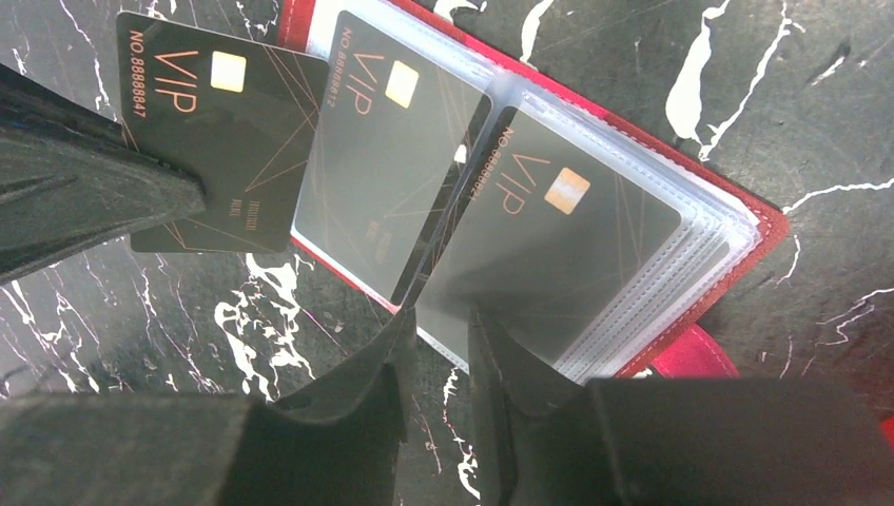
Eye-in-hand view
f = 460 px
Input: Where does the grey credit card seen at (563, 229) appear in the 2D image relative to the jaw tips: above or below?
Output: above
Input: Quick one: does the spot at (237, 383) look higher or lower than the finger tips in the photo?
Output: lower
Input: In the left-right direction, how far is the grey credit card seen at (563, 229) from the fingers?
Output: 3.9 cm to the right
